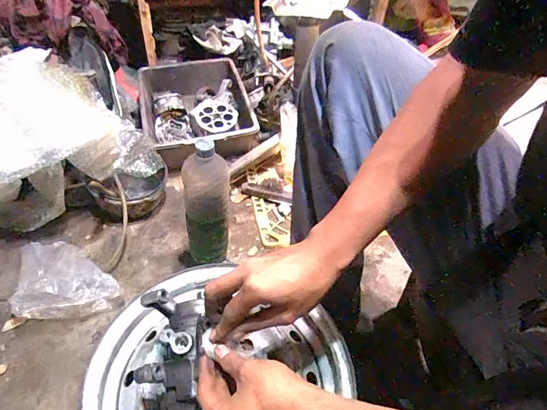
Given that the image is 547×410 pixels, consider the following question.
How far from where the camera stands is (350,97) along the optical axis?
0.465 meters

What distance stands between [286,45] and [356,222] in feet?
3.534

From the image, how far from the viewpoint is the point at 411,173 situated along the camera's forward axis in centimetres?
37.7

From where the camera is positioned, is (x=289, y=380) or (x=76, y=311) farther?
(x=76, y=311)

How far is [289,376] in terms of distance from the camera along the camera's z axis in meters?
0.335

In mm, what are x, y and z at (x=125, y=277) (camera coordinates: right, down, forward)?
(-316, 154, 780)

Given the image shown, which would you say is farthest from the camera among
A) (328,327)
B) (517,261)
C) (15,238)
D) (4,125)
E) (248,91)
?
(248,91)

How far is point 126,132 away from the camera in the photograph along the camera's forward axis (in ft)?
2.860

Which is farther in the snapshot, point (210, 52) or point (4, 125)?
point (210, 52)

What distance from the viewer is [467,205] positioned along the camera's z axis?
0.419 metres

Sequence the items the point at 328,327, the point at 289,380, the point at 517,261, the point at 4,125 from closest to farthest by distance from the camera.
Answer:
1. the point at 289,380
2. the point at 517,261
3. the point at 328,327
4. the point at 4,125

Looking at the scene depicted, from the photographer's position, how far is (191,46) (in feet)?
4.194

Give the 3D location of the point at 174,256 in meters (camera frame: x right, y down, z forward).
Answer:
(-0.230, 0.119, 0.851)

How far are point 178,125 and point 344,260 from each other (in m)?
0.836

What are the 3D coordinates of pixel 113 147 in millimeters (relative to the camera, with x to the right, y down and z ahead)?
(-365, -132, 833)

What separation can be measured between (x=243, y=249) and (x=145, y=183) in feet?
1.010

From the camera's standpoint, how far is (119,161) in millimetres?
860

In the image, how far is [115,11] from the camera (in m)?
1.083

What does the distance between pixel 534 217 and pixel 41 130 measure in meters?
0.798

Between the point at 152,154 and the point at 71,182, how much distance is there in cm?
20.0

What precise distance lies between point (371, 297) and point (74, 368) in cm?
57.9

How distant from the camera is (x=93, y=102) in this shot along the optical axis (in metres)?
0.843

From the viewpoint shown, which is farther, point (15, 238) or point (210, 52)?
point (210, 52)
